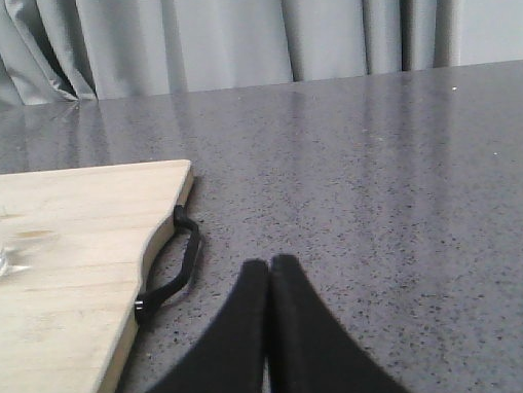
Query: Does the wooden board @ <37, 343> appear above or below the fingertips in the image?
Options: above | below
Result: below
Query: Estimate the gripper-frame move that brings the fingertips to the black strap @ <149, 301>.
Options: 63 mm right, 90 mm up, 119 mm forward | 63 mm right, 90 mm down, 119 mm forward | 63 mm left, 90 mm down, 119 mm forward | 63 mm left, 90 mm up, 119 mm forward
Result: 63 mm left, 90 mm down, 119 mm forward
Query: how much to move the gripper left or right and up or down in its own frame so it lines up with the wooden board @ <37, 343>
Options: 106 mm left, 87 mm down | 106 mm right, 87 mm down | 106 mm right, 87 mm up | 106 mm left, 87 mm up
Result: 106 mm left, 87 mm down
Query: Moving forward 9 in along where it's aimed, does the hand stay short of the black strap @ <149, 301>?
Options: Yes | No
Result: No
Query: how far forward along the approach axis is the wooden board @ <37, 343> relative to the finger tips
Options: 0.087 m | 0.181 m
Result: 0.087 m
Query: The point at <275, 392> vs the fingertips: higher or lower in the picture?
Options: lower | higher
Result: lower
